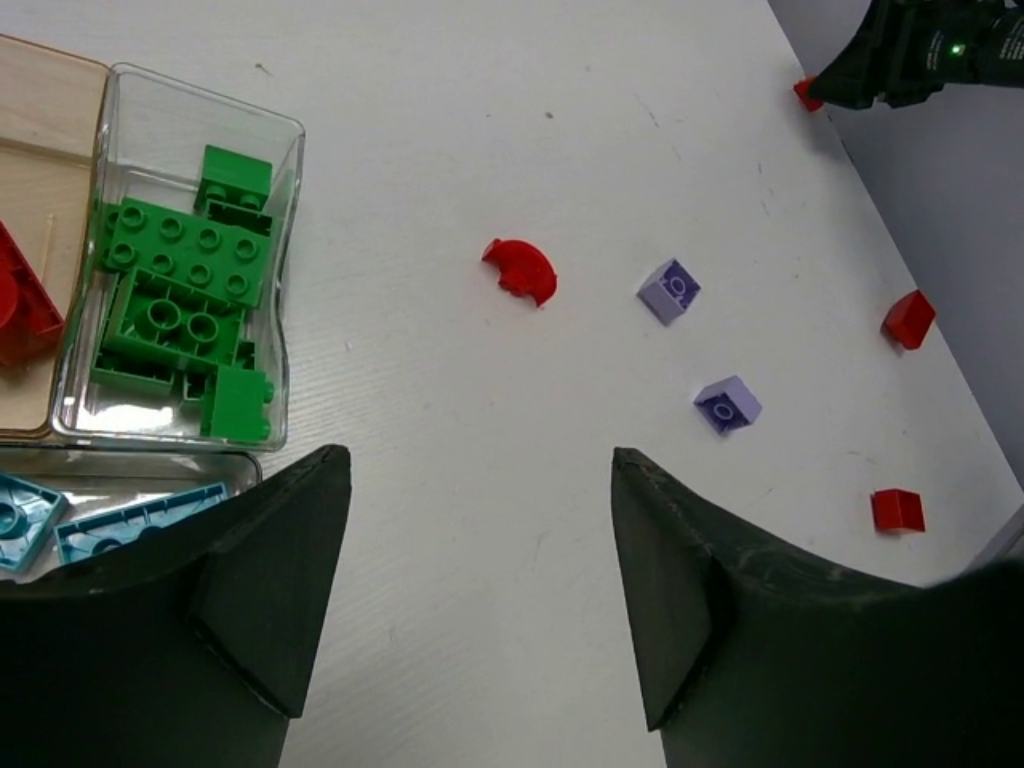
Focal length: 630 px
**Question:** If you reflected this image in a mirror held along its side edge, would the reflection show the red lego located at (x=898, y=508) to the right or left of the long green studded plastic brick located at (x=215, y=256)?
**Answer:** left

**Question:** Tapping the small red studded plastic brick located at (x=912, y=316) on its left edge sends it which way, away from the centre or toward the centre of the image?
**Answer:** away from the centre

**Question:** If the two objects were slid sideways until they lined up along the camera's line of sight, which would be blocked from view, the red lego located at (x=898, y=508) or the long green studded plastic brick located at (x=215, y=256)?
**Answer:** the red lego

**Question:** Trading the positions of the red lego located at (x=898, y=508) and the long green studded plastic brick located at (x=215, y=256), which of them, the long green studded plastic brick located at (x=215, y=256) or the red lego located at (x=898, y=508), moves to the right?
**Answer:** the long green studded plastic brick

